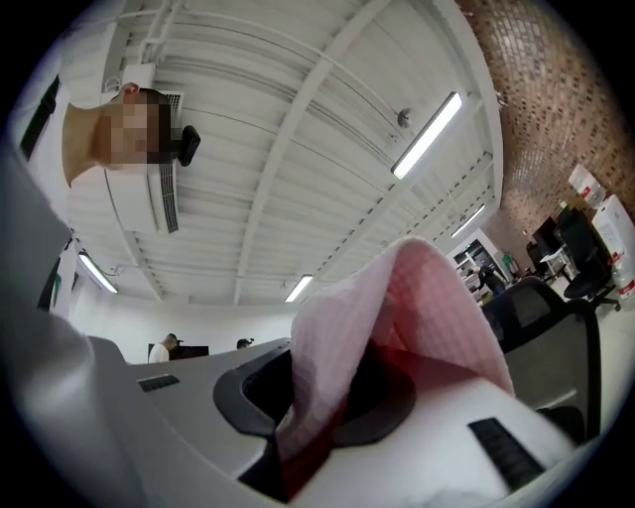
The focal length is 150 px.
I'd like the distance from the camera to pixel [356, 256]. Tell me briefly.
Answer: 3.51m from the camera.
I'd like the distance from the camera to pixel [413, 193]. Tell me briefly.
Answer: 2.29m from the camera.
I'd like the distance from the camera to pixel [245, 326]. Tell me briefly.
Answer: 3.22m from the camera.
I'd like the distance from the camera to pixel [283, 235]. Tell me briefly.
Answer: 2.34m from the camera.
